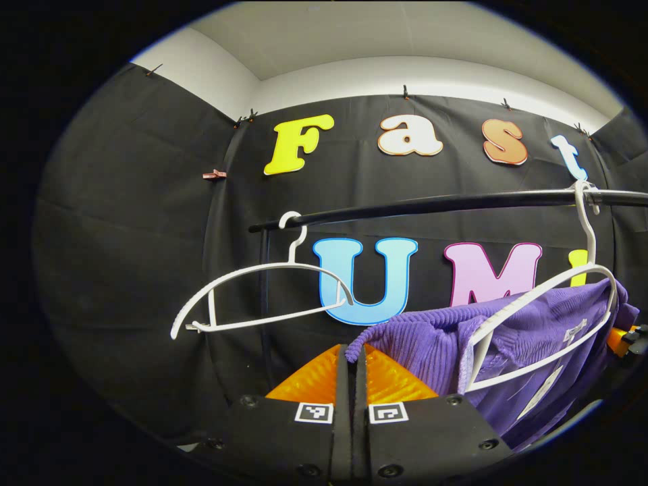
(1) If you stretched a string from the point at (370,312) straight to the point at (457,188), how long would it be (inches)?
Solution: 20.8 in
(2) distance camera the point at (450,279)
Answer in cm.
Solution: 54.7 cm
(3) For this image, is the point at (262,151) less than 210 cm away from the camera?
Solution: yes
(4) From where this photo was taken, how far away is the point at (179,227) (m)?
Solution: 0.711 m
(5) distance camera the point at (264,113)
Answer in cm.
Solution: 90.3 cm
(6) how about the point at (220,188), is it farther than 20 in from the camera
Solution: yes
